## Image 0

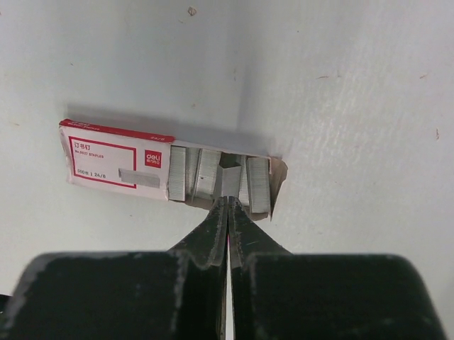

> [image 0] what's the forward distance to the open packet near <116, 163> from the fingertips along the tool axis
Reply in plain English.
The remaining forward travel before the fingers are even with the open packet near <116, 163> is 2.7 cm.
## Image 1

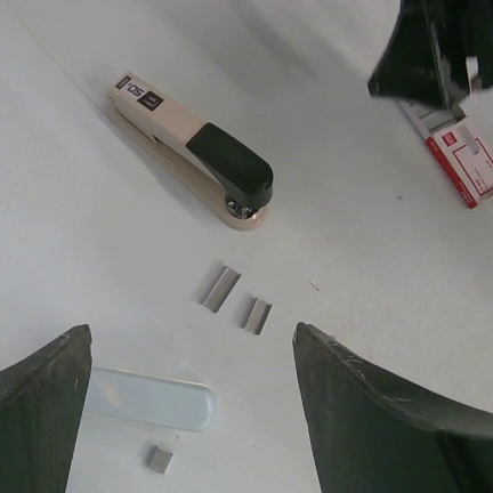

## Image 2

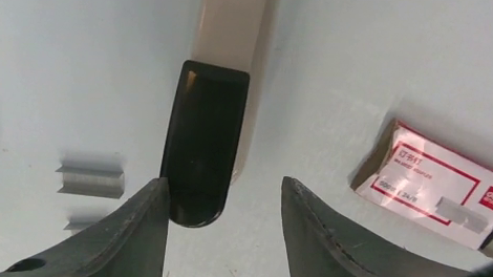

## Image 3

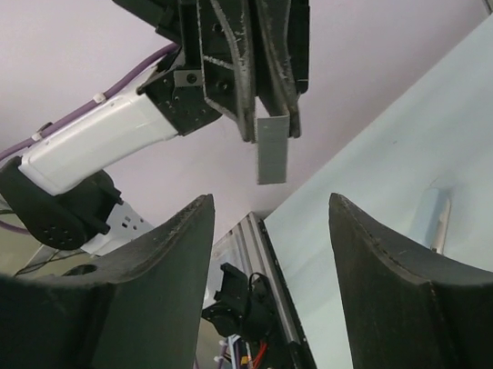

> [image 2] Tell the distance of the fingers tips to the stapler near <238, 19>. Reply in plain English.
The stapler near <238, 19> is located 6.0 cm from the end effector's fingertips.
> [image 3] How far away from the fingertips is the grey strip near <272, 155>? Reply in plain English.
Distance from the claw tips to the grey strip near <272, 155> is estimated at 1.8 cm.
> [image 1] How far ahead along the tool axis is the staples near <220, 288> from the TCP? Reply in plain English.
Along where the gripper points, the separation between its tips and the staples near <220, 288> is 12.7 cm.
